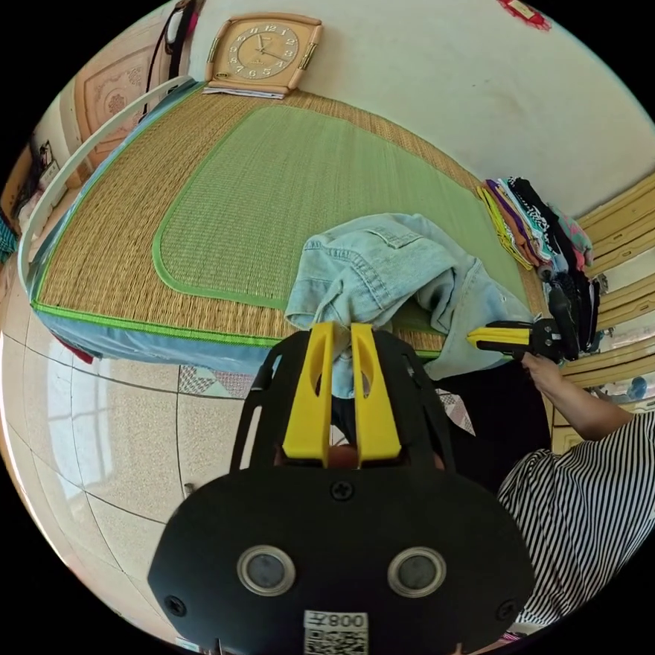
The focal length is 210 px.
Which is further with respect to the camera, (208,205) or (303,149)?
(303,149)

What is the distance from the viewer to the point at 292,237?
0.37 m

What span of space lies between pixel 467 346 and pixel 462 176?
3.164ft

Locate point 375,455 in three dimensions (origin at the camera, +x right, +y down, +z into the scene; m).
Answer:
(0.015, 0.042, 0.059)

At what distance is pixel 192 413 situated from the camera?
723 millimetres

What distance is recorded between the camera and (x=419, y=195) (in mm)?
553

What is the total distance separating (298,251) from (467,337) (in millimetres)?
409

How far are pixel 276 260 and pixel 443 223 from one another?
543 mm

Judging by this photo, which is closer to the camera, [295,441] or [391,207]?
[295,441]

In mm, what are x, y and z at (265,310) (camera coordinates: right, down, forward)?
(-97, -26, 318)

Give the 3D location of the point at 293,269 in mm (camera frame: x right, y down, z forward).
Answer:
(-59, -99, 352)

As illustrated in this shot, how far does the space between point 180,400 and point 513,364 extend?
125.9cm

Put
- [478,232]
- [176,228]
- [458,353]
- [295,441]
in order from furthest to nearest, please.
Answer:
[478,232], [458,353], [176,228], [295,441]

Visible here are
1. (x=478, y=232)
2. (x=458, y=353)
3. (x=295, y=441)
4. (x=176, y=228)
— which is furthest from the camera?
(x=478, y=232)

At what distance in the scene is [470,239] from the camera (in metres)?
0.60

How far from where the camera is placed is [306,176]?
42.5 cm

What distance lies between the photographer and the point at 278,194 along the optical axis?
38.6cm

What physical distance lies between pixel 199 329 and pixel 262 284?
0.12 meters

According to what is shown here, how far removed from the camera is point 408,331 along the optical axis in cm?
38.8

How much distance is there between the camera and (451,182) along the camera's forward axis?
682 mm

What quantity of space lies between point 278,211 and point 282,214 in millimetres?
13

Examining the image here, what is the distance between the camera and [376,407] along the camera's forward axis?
7.4 centimetres

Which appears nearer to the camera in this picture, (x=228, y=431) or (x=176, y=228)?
(x=176, y=228)
